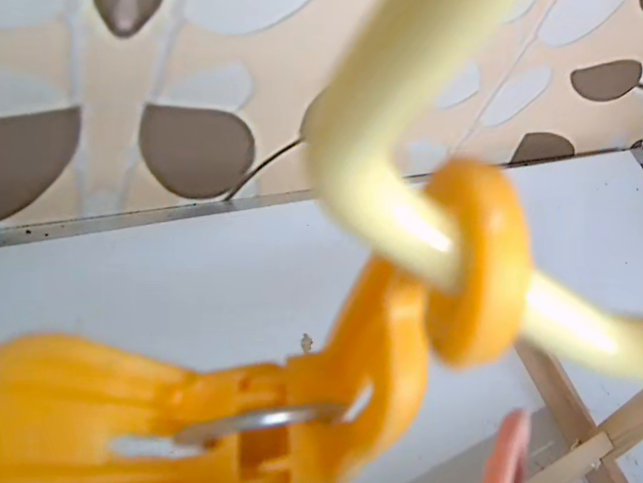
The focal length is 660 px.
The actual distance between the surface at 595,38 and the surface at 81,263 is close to 41.1 cm.
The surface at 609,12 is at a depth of 49.6 cm.
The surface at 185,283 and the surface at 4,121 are 13.0 cm apart.
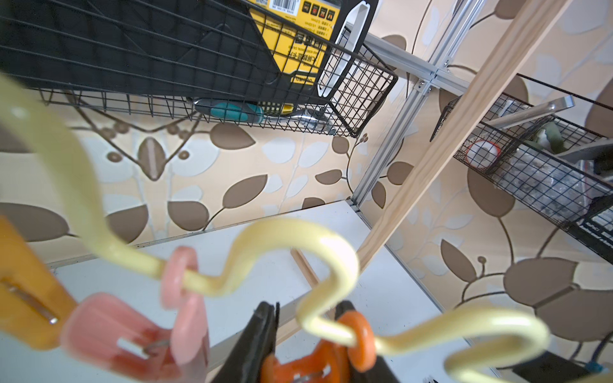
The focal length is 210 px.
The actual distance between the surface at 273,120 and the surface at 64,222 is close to 37.6 cm.
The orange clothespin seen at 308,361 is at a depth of 7.3 cm.
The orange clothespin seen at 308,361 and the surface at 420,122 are 66.4 cm apart.
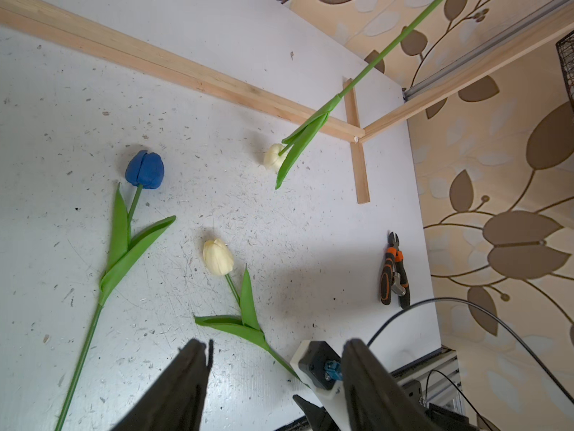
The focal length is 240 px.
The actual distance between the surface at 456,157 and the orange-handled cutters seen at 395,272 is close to 41.2 cm.
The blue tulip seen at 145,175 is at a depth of 26.0 cm.
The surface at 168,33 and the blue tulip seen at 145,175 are 21.7 cm apart.
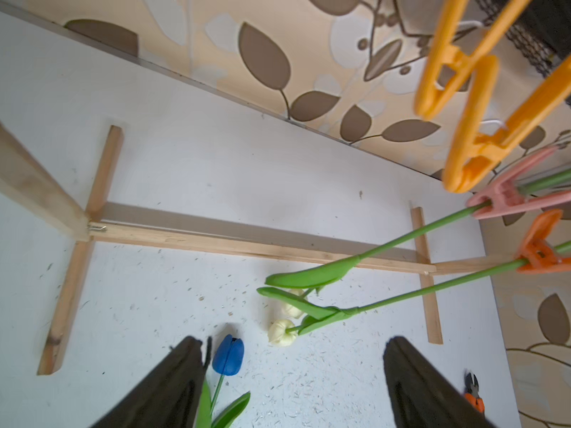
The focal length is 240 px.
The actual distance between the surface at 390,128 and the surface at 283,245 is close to 33.8 cm.
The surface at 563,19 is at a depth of 15.6 cm.
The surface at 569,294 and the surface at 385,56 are 69.6 cm apart.
